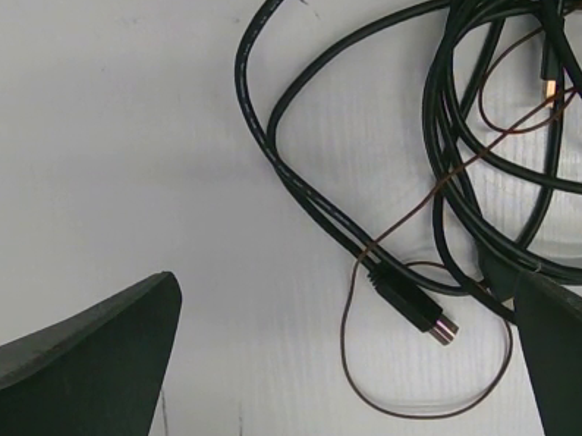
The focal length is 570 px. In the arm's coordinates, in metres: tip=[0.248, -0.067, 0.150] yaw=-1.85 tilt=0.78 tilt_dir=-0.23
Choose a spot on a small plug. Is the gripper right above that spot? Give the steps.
Small plug: at (411, 301)
Spot straight below the gripper: (348, 231)
Error right in the picture ≈ 0.032 m
Error up in the picture ≈ -0.036 m
Picture right, in the arm's axes = (cos(yaw), sin(yaw)) = (cos(-1.85), sin(-1.85)) = (-0.276, -0.961)
Picture up, in the arm's axes = (-sin(yaw), cos(yaw)) = (0.961, -0.276)
Move = error right × picture right + error up × picture up = 0.032 × (-0.276, -0.961) + (-0.036) × (0.961, -0.276) = (-0.043, -0.021) m
Goal = tip + move = (0.248, -0.067) + (-0.043, -0.021) = (0.205, -0.088) m
Distance to move = √((-0.043)² + (-0.021)²) = 0.048 m
Lined up (within 0.02 m)? 0.048 ≥ 0.02, so no
